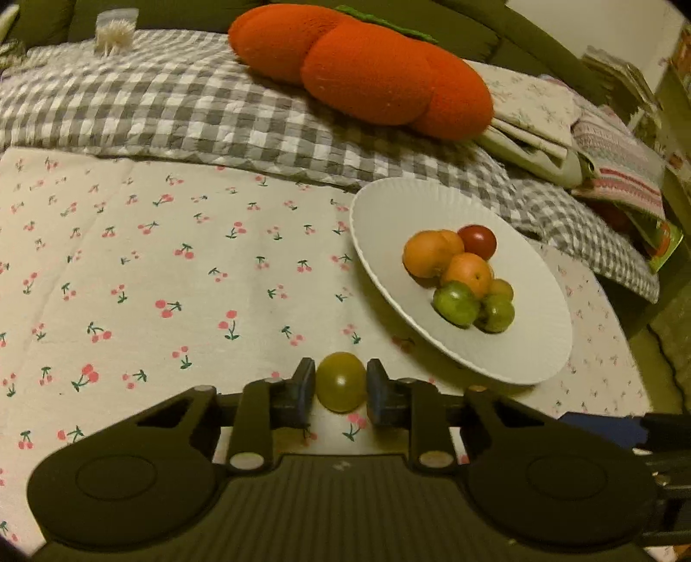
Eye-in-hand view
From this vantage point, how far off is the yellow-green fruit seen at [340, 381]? 0.150m.
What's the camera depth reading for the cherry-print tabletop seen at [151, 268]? 0.184m.
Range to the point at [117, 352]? 0.144m.
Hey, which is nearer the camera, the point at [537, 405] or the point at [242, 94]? The point at [537, 405].
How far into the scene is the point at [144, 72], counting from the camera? 0.238m.
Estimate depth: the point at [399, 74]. 0.249m.
